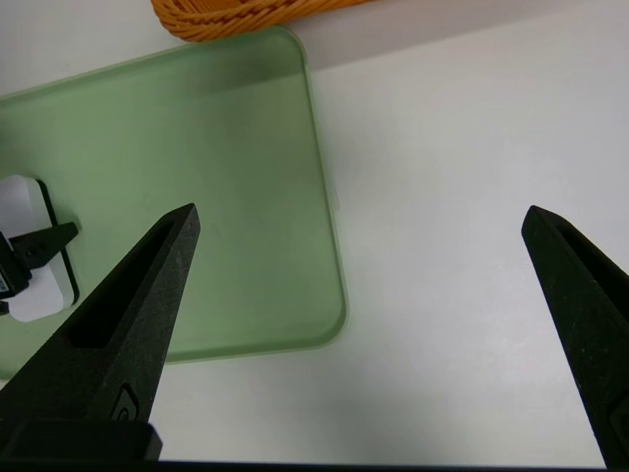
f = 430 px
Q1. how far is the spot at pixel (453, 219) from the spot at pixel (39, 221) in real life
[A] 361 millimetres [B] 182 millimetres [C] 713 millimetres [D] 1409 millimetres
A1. A

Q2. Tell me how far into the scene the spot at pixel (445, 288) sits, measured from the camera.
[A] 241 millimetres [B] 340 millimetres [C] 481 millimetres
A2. B

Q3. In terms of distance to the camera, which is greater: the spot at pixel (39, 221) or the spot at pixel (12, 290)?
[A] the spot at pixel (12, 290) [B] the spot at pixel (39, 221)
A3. B

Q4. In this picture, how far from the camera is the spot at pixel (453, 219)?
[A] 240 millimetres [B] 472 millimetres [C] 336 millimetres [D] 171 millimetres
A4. C

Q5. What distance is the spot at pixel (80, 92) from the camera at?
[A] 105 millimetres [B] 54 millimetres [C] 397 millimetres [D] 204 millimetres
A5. C

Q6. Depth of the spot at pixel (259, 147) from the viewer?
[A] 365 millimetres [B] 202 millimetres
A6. A

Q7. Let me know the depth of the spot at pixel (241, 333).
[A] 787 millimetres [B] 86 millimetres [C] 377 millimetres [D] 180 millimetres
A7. C

